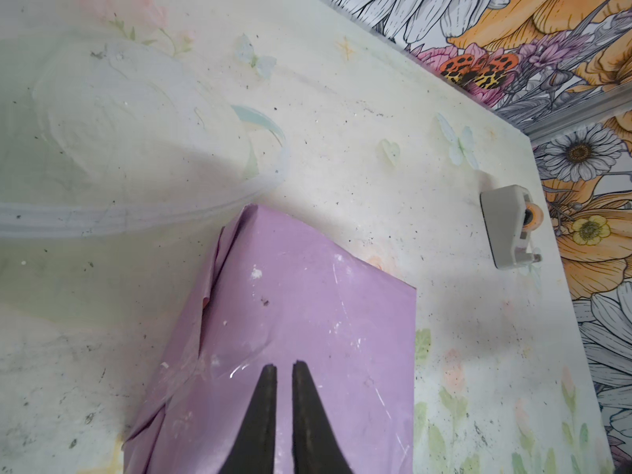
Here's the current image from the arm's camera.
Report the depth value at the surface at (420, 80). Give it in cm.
44.1 cm

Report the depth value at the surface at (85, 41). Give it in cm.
16.7 cm

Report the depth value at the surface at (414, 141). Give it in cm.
39.3 cm

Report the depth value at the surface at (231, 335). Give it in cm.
11.5 cm

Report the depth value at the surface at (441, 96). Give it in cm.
47.2 cm

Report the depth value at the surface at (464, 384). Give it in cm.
34.4 cm

